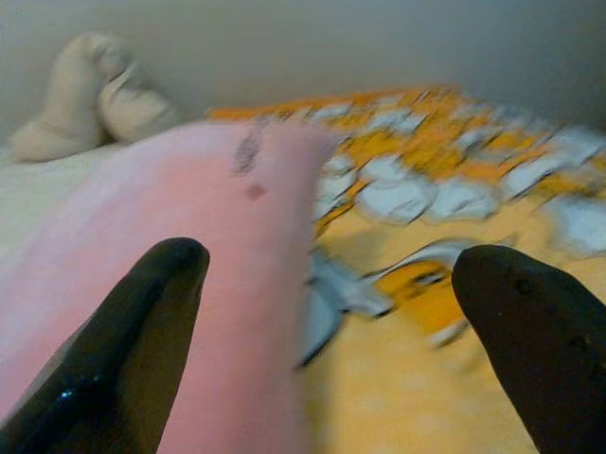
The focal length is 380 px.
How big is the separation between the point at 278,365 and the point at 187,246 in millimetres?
104

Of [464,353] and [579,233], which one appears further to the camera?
[579,233]

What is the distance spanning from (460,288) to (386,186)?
51.4 cm

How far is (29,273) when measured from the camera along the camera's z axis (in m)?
0.207

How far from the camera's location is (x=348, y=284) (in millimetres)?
312

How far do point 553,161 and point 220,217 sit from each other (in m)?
0.544

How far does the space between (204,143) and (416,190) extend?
1.212 ft

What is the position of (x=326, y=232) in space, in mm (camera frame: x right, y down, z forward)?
(32, 12, 508)

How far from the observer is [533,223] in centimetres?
42.7

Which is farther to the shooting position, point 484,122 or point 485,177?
point 484,122

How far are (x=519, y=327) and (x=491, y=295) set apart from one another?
0.035ft

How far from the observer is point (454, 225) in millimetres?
459

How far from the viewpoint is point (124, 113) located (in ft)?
3.609

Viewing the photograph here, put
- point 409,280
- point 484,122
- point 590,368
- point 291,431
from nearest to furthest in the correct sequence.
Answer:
point 590,368
point 291,431
point 409,280
point 484,122

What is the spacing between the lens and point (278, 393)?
0.168 metres

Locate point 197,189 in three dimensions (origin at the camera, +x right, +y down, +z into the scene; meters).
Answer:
(-0.066, -0.021, 0.241)

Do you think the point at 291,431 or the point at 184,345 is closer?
the point at 184,345

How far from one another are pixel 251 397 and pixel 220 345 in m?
0.025

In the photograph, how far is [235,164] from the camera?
267mm

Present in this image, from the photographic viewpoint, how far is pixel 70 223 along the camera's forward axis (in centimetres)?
23.5

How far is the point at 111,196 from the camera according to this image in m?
0.246

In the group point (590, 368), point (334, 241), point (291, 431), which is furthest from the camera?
point (334, 241)

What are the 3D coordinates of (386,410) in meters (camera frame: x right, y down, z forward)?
(0.045, 0.101, 0.205)
